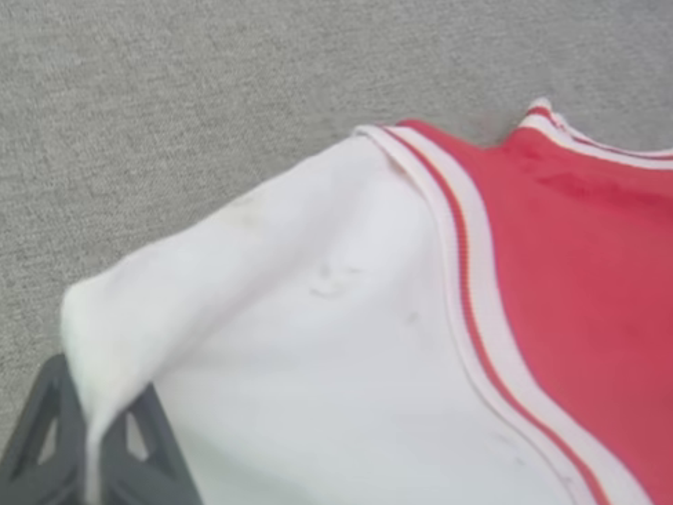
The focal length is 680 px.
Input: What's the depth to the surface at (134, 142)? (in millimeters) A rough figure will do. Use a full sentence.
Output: The distance from the camera to the surface at (134, 142) is 196 mm.
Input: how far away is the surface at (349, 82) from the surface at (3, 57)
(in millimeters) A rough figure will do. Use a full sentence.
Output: A string stretched from the surface at (3, 57) to the surface at (349, 82) would measure 112 mm.
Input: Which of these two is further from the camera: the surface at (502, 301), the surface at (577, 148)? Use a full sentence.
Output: Of the surface at (502, 301) and the surface at (577, 148), the one farther from the camera is the surface at (577, 148).
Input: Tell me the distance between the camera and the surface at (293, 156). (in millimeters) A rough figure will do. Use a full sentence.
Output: The scene depth at the surface at (293, 156) is 212 mm.
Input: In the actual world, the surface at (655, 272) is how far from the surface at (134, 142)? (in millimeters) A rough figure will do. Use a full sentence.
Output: The distance from the surface at (655, 272) to the surface at (134, 142) is 153 mm.
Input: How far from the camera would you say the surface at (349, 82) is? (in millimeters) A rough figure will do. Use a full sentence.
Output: The distance from the camera to the surface at (349, 82) comes out to 238 mm.
